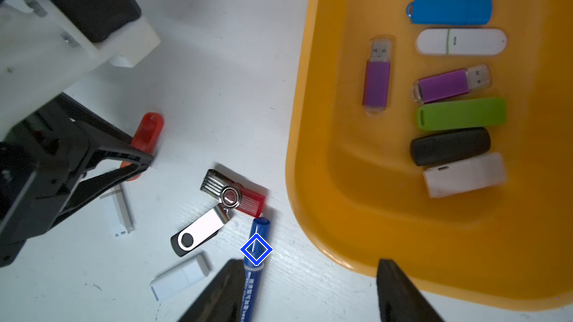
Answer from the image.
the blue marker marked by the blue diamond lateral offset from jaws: 3.9 centimeters to the left
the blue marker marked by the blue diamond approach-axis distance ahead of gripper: 6.8 centimeters
